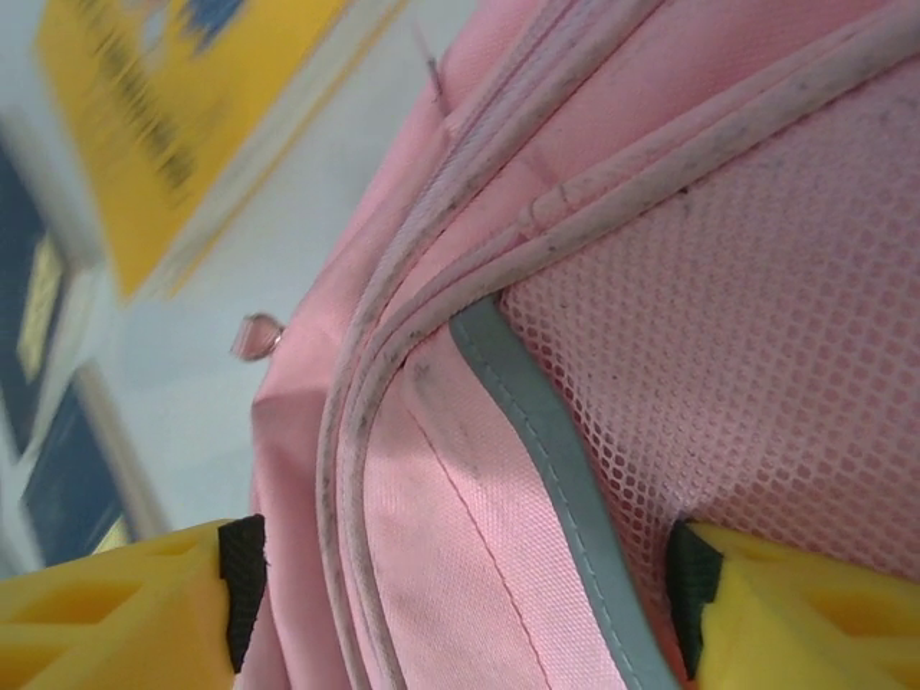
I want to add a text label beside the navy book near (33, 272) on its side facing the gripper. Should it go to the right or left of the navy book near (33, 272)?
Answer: right
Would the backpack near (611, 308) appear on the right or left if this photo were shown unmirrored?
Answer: right
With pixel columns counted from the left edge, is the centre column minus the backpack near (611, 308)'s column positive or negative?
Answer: negative
